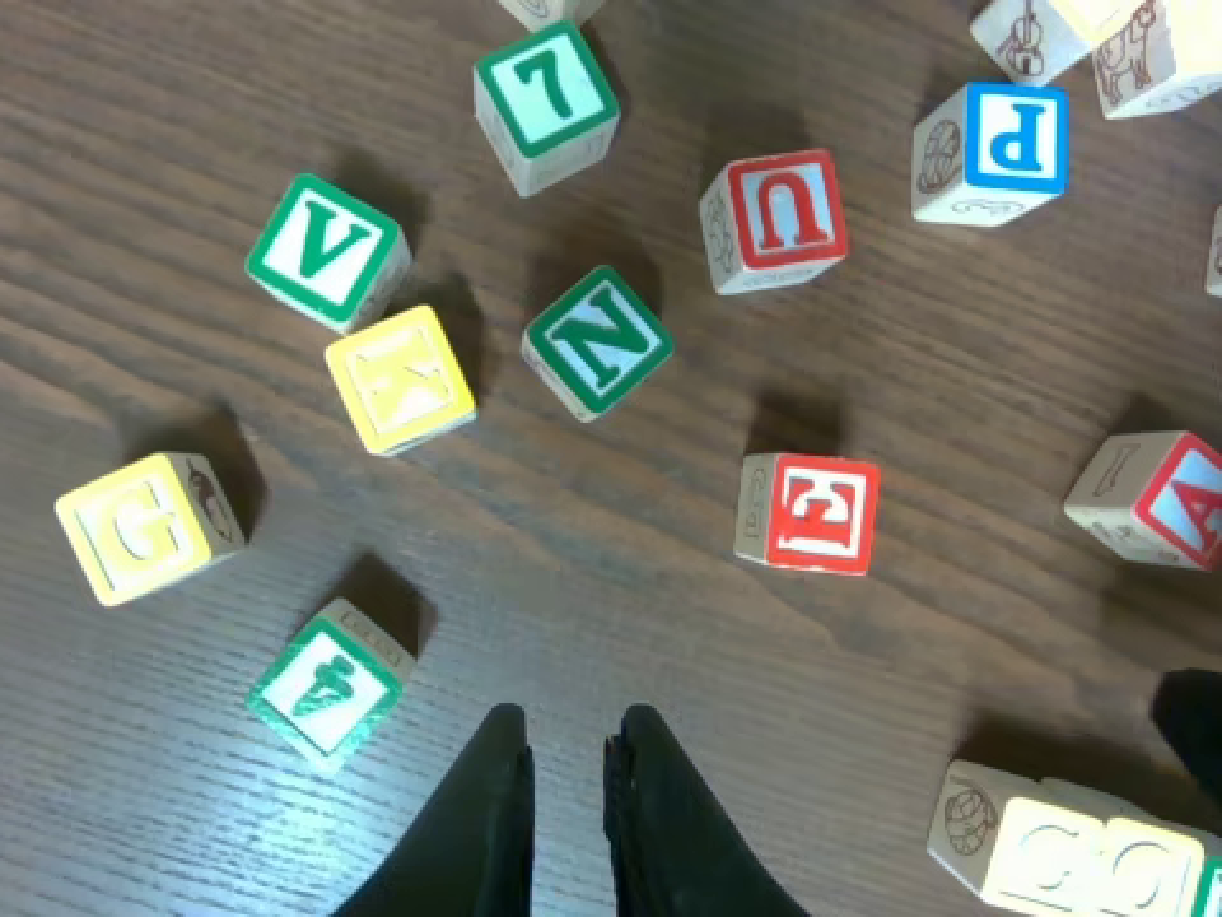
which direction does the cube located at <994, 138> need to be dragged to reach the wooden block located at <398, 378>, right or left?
left
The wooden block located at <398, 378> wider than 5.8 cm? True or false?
false
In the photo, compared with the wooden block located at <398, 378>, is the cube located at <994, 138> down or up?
up
